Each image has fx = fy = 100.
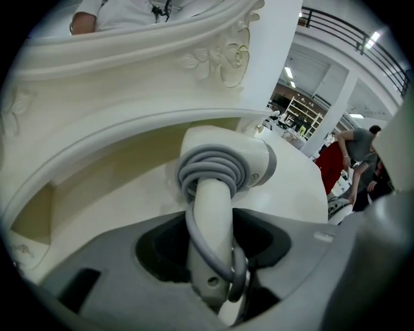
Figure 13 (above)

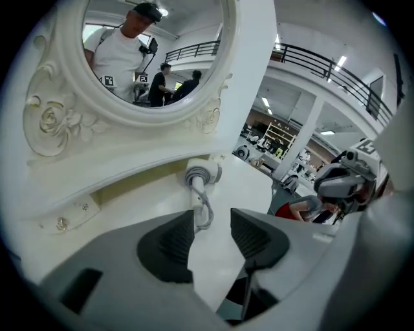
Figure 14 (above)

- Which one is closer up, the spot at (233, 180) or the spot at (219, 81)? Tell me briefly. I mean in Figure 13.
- The spot at (233, 180) is closest.
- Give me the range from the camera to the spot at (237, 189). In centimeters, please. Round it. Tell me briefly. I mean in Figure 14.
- Roughly 37 cm.
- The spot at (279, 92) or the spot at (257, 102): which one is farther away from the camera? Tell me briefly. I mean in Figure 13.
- The spot at (279, 92).
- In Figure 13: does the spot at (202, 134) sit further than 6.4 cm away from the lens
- Yes
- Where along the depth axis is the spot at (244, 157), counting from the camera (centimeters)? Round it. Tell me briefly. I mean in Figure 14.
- Roughly 259 cm.
